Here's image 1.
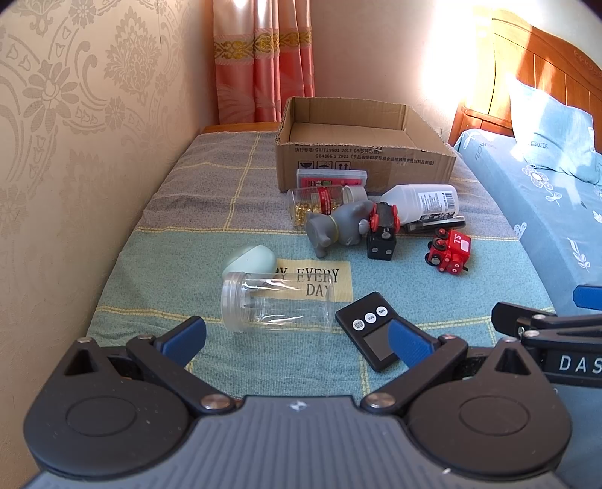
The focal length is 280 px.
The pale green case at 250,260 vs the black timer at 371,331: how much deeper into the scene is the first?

4.1 cm

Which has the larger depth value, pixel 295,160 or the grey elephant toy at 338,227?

pixel 295,160

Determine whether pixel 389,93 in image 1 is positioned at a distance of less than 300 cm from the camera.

yes

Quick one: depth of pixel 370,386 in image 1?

20.7 cm

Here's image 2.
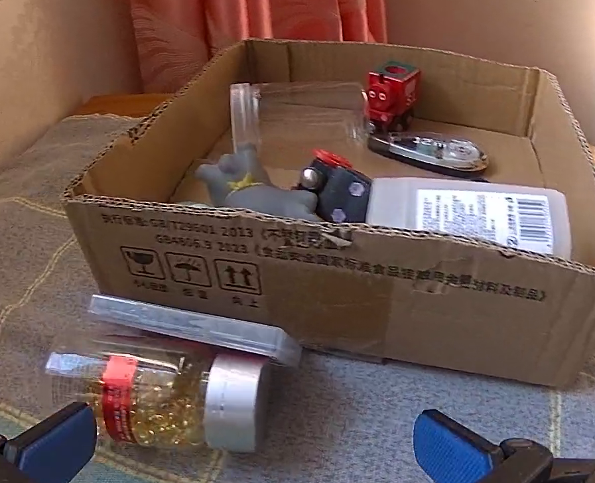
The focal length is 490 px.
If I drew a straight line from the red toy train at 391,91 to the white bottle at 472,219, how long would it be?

18.4 cm

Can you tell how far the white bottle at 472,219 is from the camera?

18.2 cm

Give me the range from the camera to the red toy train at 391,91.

33.8 cm

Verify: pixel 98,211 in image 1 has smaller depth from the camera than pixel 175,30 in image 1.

yes

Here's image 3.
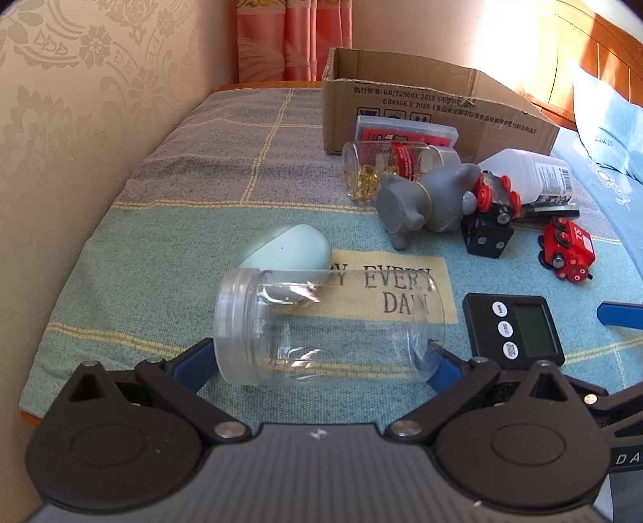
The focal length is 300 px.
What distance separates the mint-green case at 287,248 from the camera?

16.6 cm

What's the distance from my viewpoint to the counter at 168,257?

18.8 cm

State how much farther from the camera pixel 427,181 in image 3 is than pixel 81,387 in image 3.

11.3 cm

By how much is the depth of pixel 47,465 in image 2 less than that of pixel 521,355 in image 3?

4.4 cm

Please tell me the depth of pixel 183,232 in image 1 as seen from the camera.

33.3 cm

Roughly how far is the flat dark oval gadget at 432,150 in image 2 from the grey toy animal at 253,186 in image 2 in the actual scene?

14.4 cm

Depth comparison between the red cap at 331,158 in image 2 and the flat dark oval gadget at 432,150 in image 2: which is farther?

the flat dark oval gadget

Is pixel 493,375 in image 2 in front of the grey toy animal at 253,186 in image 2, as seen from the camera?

yes

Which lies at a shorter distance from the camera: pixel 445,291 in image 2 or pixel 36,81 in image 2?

pixel 445,291 in image 2

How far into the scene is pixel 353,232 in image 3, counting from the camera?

20.6 cm

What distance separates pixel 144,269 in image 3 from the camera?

18.1 cm

